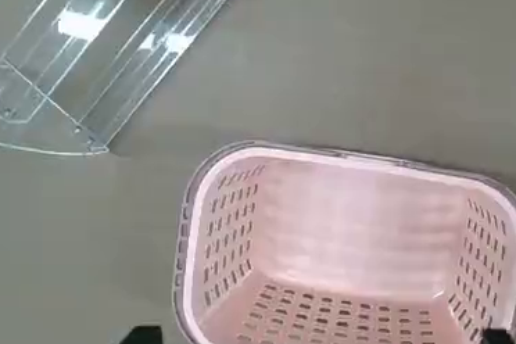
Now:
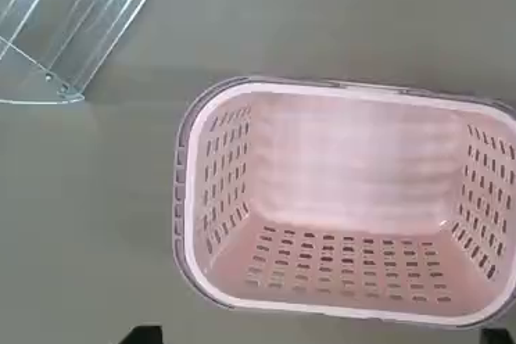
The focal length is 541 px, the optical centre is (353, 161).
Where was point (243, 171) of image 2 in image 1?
[249, 229]
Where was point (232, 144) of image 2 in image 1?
[239, 203]
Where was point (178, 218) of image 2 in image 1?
[179, 270]
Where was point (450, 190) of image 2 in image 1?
[449, 261]
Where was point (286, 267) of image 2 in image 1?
[281, 325]
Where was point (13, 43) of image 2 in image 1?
[50, 97]
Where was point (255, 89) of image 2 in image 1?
[261, 153]
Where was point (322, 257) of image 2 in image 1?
[318, 318]
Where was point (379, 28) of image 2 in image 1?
[387, 102]
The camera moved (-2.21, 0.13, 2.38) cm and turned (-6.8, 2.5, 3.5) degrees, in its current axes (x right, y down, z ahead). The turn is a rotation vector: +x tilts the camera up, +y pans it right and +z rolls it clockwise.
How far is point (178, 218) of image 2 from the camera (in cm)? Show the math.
Same point in image 1: (179, 270)
Lens distortion: small
With the camera's turn undone = (179, 270) rotated by (6.8, -2.5, -3.5) degrees = (161, 217)
Disparity in x = 161 - 178 = -17 px
Pixels from centre = 161 - 353 = -192 px
Depth = (focal length * move right - pixels from centre * move ahead) / disparity = (541 * (-2.21) - (-192) * 2.38) / (-17) = (-1195.61 - (-456.96)) / (-17) = -738.65 / (-17) = 43.4 cm
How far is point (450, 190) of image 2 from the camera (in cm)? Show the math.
Same point in image 1: (449, 261)
Lens distortion: small
With the camera's turn undone = (449, 261) rotated by (6.8, -2.5, -3.5) degrees = (427, 190)
Disparity in x = 427 - 450 = -23 px
Pixels from centre = 427 - 353 = 74 px
Depth = (focal length * move right - pixels from centre * move ahead) / disparity = (541 * (-2.21) - 74 * 2.38) / (-23) = (-1195.61 - 176.12) / (-23) = -1371.73 / (-23) = 59.6 cm
